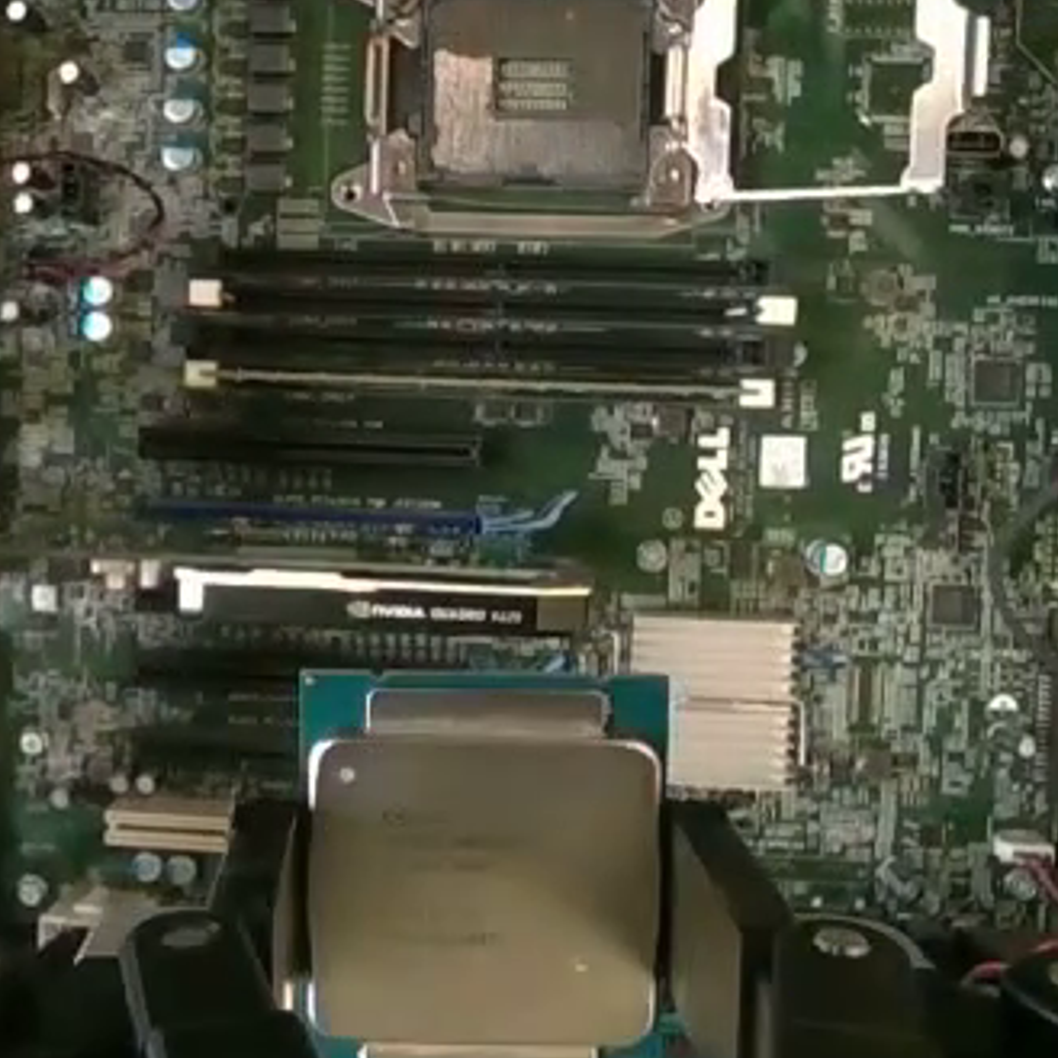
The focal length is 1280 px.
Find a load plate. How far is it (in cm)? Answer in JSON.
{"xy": [840, 69], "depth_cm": 32.5}
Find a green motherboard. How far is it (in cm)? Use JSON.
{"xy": [902, 509], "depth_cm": 33.1}
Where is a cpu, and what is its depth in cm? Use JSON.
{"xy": [480, 885], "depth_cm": 15.6}
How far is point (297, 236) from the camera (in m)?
0.337
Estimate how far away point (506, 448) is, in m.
0.336
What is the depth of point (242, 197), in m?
0.337
